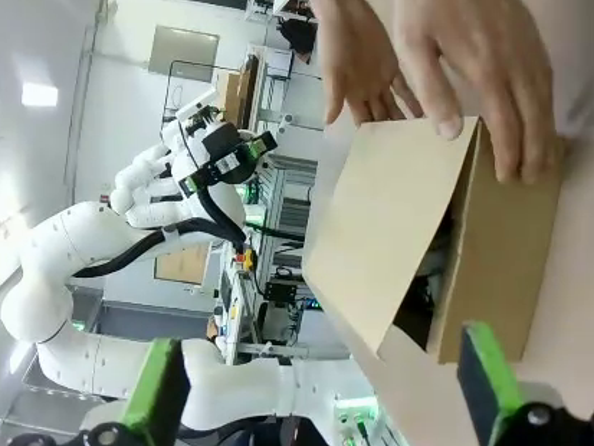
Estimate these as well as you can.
The box at (x=442, y=239) — depth? Answer: about 376 millimetres
Could you estimate how far point (x=112, y=99) is from the camera? Answer: about 5653 millimetres
Who is nearer to the camera, point (x=406, y=343) or point (x=591, y=108)? Answer: point (x=591, y=108)
Point (x=79, y=87) is how far from the camera? Answer: about 5354 millimetres
Can you tell if point (x=39, y=413) is closer to the camera than point (x=387, y=186)? Answer: no
Distance of point (x=512, y=239) from the lens? Answer: about 362 millimetres
